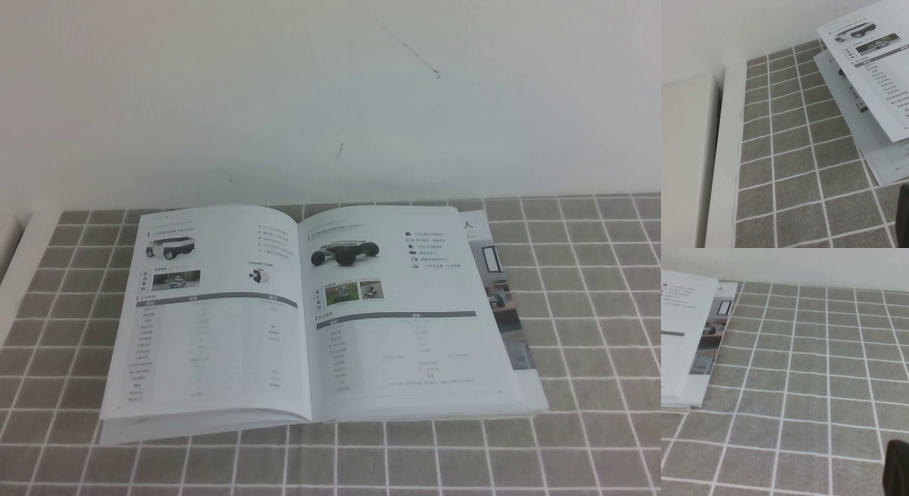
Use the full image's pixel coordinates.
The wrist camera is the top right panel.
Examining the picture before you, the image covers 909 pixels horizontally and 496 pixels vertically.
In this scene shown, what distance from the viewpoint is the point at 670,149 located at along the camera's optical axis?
0.424 m

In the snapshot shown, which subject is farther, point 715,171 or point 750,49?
point 750,49

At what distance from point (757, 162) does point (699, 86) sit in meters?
0.230

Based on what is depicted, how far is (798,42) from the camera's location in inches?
21.48

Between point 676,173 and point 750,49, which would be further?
point 750,49

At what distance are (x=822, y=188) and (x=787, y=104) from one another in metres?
0.157

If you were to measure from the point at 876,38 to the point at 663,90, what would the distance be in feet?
1.195

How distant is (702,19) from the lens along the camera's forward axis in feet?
1.618

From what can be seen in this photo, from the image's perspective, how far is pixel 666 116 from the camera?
48.7 centimetres

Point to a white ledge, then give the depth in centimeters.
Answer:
[672,155], 41.3 centimeters

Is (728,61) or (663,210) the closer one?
(663,210)

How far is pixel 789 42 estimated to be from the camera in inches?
21.38

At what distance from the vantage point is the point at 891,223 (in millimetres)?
259

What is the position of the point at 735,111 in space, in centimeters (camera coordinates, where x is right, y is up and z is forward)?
(-7.1, 1.8, 45.2)

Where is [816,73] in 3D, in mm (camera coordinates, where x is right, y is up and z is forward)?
(47, 77, 470)

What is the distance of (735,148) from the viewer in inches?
15.39

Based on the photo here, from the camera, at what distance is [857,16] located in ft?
1.556

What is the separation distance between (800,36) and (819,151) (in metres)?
0.265
